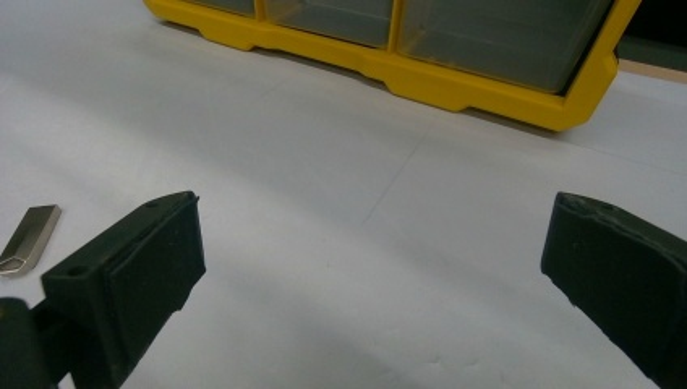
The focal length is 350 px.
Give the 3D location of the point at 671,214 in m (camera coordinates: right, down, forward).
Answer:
(0.173, 0.010, 0.184)

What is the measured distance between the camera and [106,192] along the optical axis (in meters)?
0.182

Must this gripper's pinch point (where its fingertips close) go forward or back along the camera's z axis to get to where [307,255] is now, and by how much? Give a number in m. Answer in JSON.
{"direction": "forward", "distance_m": 0.046}

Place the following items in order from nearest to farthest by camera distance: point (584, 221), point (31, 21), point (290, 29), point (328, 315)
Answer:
point (584, 221) < point (328, 315) < point (290, 29) < point (31, 21)

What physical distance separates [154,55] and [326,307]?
276 millimetres

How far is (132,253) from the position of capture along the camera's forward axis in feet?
0.202

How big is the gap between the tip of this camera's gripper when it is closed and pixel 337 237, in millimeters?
57

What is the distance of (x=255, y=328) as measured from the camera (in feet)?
0.439

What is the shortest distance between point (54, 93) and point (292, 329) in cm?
25.3

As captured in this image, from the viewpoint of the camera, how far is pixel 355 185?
0.193 m

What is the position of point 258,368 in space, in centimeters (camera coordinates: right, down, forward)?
(-2.9, 6.1, 12.4)

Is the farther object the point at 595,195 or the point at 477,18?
the point at 477,18

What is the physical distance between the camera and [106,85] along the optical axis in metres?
0.262

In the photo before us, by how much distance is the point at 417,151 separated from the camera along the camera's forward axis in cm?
21.6

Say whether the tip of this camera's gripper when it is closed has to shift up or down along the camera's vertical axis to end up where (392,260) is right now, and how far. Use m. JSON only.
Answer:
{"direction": "down", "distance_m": 0.021}

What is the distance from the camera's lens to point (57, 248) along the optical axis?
0.156 m

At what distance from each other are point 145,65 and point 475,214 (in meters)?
0.278

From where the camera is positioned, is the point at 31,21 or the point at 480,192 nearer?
the point at 480,192

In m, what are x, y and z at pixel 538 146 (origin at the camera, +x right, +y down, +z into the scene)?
(0.126, -0.031, 0.224)

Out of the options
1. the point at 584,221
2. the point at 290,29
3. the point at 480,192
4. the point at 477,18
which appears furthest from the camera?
the point at 290,29

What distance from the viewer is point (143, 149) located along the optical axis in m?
0.209

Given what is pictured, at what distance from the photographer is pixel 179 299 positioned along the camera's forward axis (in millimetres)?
75

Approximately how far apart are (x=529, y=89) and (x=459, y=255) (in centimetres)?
13.3

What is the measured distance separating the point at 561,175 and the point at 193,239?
0.673ft

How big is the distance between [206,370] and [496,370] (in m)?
0.103

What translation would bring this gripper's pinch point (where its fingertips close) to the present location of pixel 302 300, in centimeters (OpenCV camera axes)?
(-2.5, 3.4, 3.1)

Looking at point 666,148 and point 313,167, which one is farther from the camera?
point 666,148
